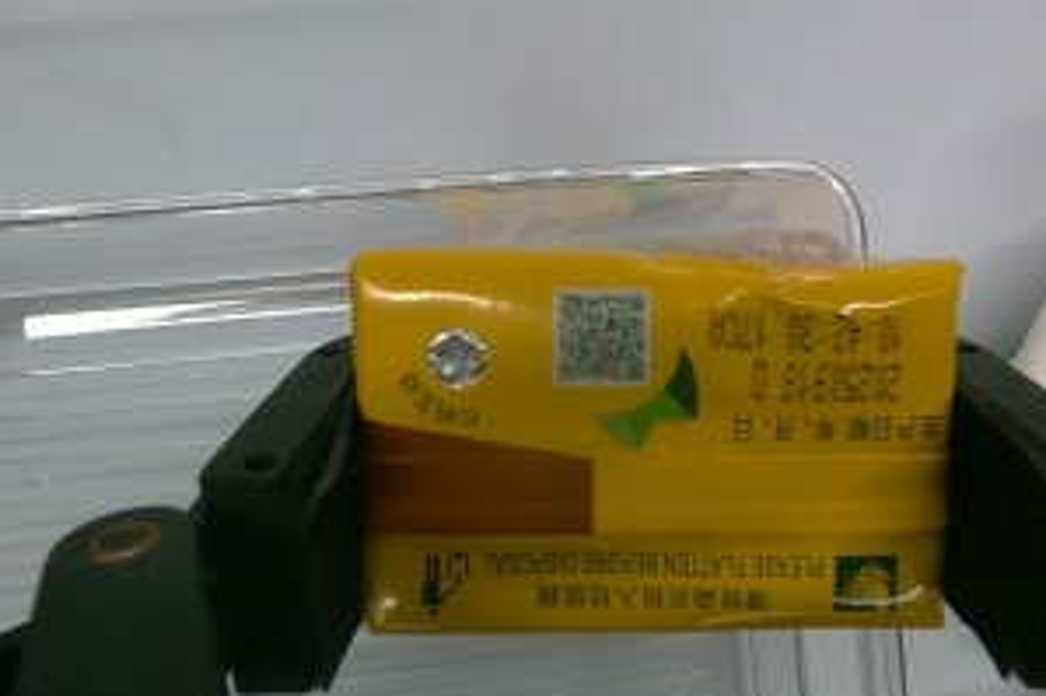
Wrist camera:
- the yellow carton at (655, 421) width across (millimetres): 41
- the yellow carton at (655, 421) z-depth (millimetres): 79
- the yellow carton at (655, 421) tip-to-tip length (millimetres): 62
